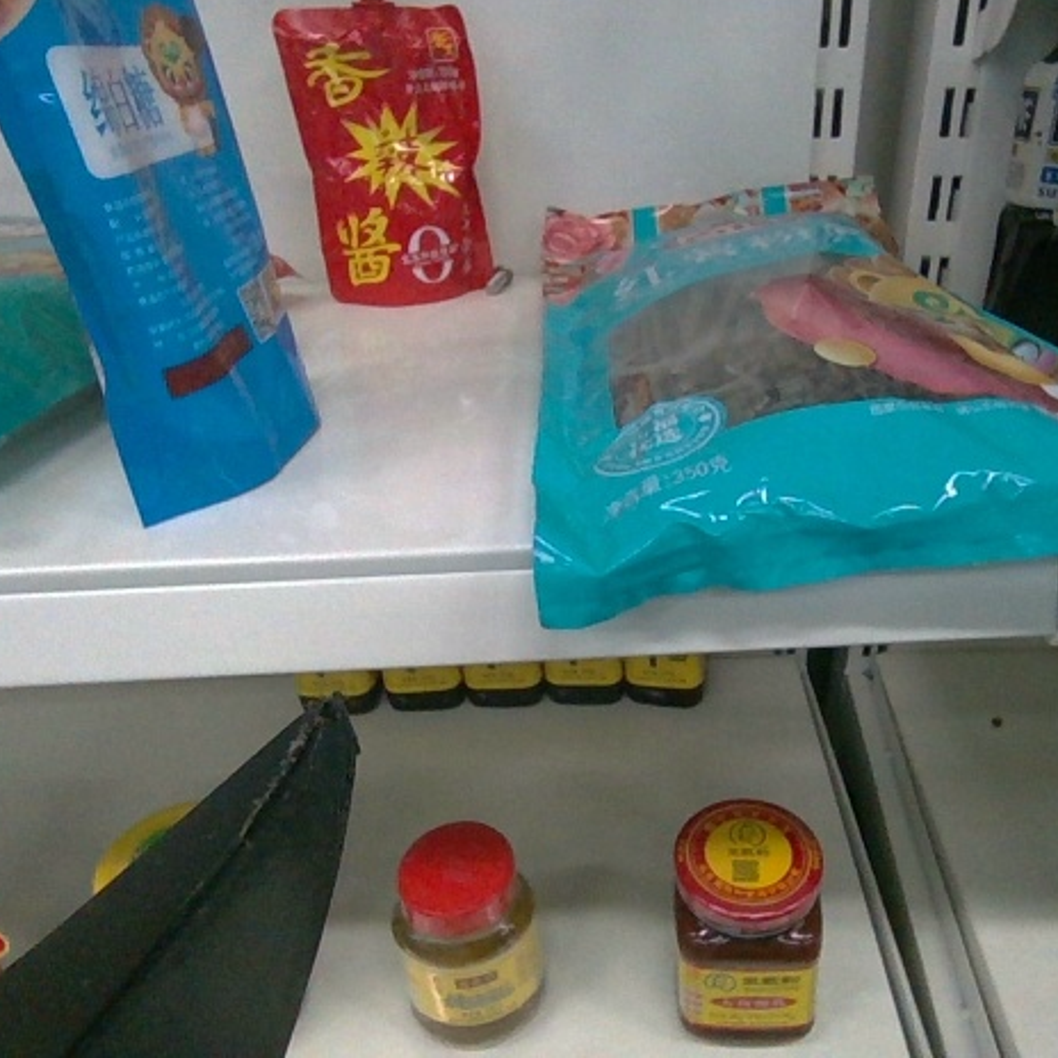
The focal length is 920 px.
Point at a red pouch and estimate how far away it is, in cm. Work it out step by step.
Location: (381, 76)
Edges: (307, 152), (479, 114)
Size in pixels = sqrt((479 - 307)^2 + (152 - 114)^2) = 176 px
Physical size: about 9.4 cm
Distance = focal length * physical size / size in pixels = 920 * 9.4 / 176 = 49.1 cm
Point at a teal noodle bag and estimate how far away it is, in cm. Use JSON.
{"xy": [99, 76], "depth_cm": 25.8}
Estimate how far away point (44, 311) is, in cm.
35.0
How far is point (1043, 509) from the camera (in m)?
0.25
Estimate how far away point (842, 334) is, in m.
0.32
